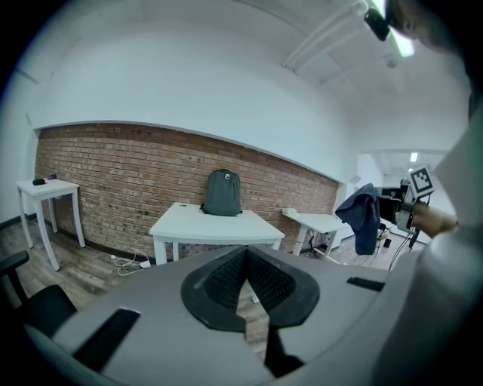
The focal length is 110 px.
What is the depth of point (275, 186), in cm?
134.4
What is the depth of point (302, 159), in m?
1.262
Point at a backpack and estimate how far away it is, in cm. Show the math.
Location: (222, 201)
Endpoints: (207, 192), (239, 192)
Apparent size = 239 − 207 = 32 px
Physical size ≈ 26.9 cm
Distance from the camera = focal length × physical size / apparent size = 110 × 26.9 / 32 = 92.5 cm
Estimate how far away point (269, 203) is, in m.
1.346
